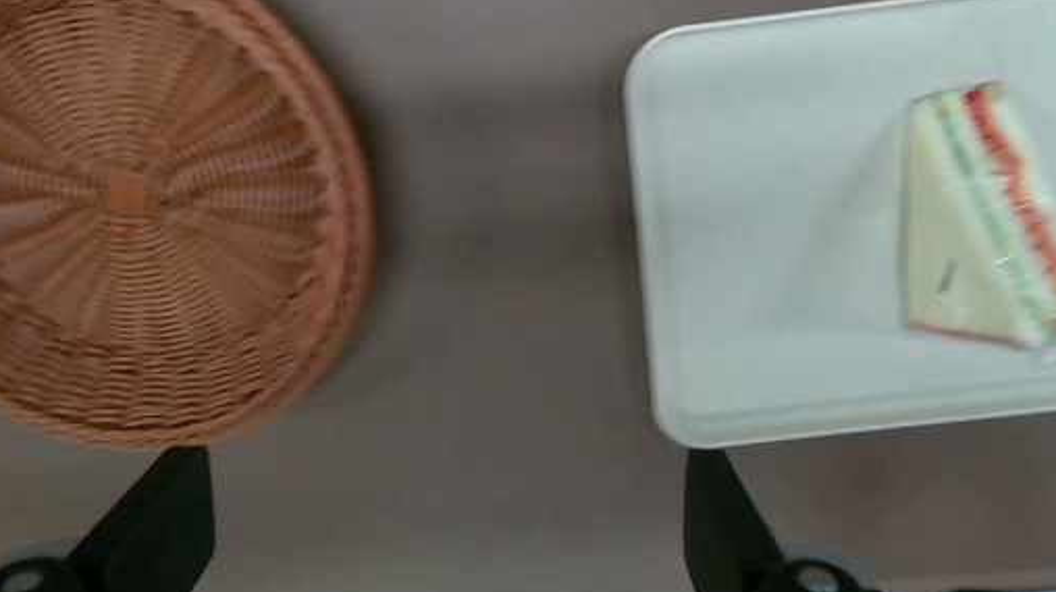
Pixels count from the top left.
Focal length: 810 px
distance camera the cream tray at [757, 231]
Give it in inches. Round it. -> About 19 in
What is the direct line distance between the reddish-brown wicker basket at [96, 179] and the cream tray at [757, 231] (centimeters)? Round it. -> About 39 cm
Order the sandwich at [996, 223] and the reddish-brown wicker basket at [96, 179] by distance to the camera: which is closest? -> The sandwich
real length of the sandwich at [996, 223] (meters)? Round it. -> About 0.14 m
